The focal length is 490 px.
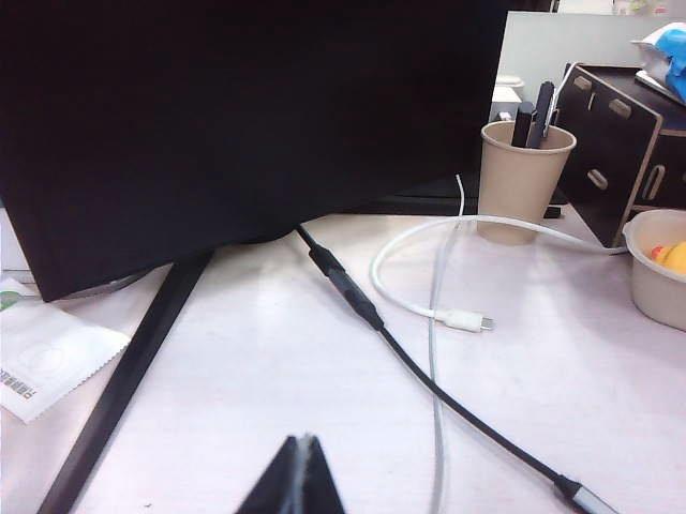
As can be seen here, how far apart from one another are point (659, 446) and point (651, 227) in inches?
7.45

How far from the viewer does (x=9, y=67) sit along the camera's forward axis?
22.3 centimetres

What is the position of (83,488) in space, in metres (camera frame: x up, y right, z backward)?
(-0.112, -0.131, -0.237)

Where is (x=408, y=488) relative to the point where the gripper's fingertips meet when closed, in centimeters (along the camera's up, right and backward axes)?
(-7.5, 3.7, -14.5)

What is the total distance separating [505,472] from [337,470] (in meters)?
0.085

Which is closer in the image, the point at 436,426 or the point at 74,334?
the point at 436,426

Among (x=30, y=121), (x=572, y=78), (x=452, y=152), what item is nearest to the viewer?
(x=30, y=121)

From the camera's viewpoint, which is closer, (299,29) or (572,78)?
(299,29)

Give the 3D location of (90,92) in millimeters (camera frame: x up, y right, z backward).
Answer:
(84, -132, -247)

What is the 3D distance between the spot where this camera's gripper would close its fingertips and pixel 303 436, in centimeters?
18.0

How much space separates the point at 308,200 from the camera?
363 mm

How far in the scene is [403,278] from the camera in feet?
1.281

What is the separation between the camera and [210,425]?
0.269 meters

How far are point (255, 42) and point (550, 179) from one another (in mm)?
257

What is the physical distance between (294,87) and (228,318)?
0.536 feet

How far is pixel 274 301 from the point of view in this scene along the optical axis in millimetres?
362

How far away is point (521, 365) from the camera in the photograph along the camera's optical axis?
1.025 feet

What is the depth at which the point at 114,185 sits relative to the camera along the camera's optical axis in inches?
10.92

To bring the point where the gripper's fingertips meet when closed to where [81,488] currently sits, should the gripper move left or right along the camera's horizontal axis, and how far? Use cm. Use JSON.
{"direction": "left", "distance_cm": 12.2}

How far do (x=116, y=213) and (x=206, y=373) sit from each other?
11.0cm

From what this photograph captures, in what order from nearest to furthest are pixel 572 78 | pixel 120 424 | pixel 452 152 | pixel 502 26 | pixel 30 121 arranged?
pixel 30 121, pixel 120 424, pixel 502 26, pixel 452 152, pixel 572 78

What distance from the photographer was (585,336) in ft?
1.106

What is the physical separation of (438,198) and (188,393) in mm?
308

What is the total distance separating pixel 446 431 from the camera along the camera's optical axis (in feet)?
0.882

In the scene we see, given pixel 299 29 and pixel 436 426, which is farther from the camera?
pixel 299 29

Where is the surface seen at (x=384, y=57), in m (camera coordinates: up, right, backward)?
(0.138, 0.022, -0.335)

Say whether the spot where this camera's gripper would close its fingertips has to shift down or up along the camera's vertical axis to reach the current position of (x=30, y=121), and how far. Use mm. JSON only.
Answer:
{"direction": "up", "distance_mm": 105}
